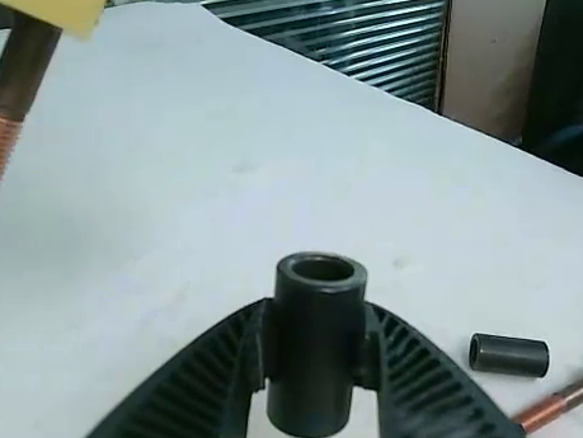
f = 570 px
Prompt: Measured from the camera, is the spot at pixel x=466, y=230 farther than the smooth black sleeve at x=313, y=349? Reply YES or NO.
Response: YES

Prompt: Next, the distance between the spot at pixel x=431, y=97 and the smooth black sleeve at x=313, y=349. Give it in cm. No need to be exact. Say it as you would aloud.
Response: one hundred sixteen centimetres

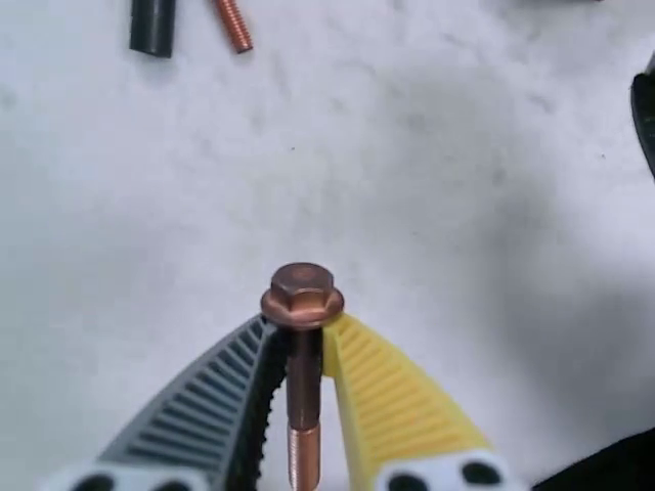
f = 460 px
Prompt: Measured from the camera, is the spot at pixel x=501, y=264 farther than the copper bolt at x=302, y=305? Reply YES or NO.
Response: YES

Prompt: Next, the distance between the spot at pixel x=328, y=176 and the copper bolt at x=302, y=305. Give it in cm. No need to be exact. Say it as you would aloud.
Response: thirteen centimetres

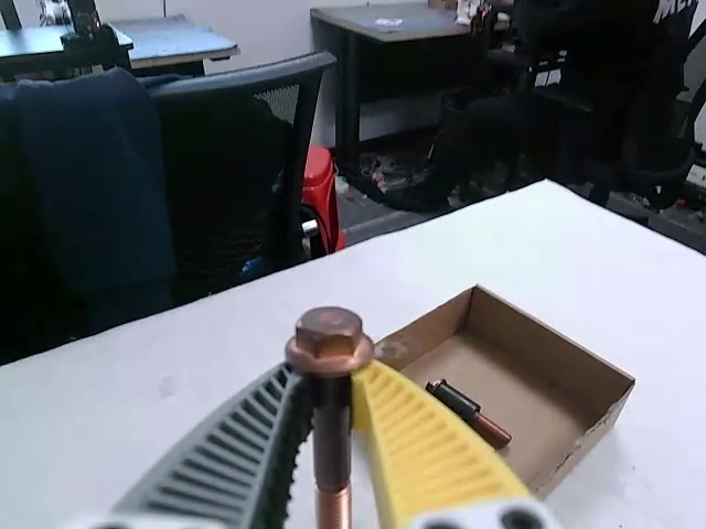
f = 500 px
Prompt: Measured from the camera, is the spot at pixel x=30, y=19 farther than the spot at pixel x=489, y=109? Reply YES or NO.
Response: NO

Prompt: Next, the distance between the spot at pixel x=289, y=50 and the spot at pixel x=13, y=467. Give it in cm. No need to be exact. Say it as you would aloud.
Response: two hundred forty-two centimetres

